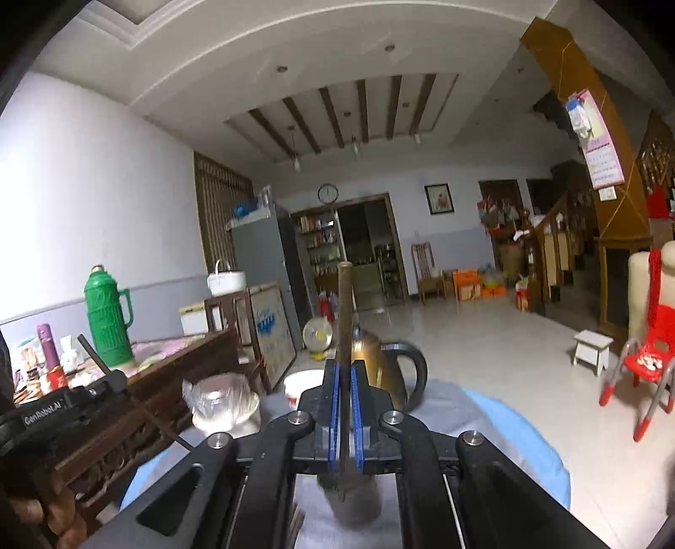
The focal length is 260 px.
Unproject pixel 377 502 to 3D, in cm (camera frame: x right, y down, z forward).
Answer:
(5.1, 29.3, 28.4)

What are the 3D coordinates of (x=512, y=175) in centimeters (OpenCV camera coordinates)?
(347.3, -248.7, 400.5)

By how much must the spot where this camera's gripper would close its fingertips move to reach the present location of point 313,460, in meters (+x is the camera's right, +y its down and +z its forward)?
(-0.009, 0.010, -0.065)

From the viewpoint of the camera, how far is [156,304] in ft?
5.375

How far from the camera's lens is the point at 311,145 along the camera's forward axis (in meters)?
3.358

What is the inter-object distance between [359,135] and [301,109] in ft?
4.151

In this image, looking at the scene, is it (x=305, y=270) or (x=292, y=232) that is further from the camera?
(x=305, y=270)

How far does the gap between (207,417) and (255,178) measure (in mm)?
4283

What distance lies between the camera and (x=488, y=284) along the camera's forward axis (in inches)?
150.55

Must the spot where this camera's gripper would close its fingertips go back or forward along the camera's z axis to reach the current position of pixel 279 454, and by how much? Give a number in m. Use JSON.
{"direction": "back", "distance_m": 0.069}

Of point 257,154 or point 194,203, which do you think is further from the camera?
point 257,154

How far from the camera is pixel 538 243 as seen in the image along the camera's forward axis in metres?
2.302

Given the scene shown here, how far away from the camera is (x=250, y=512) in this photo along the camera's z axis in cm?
4.2

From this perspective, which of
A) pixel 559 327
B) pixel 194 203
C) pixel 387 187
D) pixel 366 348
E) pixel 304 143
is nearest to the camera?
pixel 366 348

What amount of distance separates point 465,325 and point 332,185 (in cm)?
337.3

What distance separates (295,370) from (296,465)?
8.489ft

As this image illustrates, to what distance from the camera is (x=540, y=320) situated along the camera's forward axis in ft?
7.309

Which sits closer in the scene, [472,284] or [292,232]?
[292,232]

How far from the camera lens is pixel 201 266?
7.699 feet

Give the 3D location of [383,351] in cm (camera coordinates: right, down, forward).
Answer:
(8.5, 11.1, 52.0)

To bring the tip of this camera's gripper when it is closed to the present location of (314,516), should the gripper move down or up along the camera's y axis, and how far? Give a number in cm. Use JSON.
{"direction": "down", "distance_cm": 31.0}

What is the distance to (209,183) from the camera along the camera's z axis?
259.5cm

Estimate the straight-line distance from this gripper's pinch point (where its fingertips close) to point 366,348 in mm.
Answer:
394

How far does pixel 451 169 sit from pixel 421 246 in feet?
5.499

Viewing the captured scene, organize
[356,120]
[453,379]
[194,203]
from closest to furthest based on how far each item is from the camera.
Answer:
[453,379], [194,203], [356,120]

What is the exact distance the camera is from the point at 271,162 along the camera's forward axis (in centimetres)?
361.0

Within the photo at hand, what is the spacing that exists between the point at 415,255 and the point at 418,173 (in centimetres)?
156.4
